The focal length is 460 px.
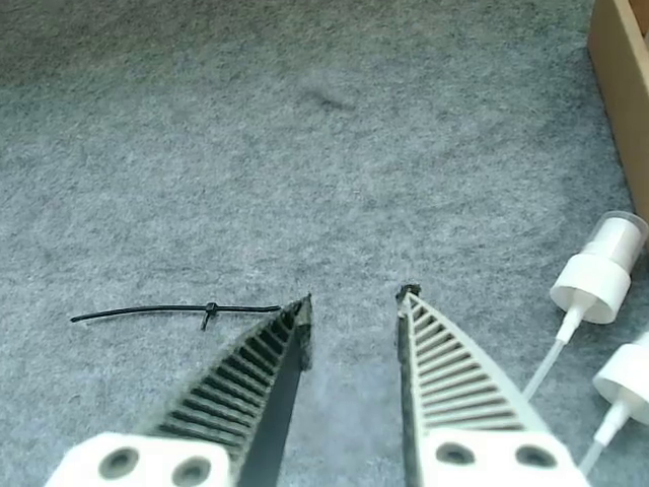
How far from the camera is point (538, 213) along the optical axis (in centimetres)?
20.4

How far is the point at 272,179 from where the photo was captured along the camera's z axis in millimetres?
249

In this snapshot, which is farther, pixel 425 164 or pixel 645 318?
pixel 425 164

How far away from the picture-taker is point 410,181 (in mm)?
227

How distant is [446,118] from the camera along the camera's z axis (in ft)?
0.789

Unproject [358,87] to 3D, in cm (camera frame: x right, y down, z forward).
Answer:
(2.0, -9.1, 26.6)

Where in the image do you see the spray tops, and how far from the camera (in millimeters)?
(598, 275), 166 millimeters

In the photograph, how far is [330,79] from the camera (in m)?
0.275

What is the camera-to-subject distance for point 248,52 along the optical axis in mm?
305

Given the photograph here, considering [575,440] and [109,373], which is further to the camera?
[109,373]

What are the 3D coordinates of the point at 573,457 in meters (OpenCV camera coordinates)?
(0.086, 0.074, 0.158)

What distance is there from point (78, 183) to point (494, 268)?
245 mm

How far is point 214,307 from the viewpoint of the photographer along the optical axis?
8.53 inches

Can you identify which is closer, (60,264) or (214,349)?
(214,349)

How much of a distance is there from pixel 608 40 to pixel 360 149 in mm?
123

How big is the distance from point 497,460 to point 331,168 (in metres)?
0.185

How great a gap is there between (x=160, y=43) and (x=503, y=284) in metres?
0.289

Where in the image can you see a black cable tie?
(211, 307)

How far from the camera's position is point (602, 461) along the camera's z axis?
0.512ft
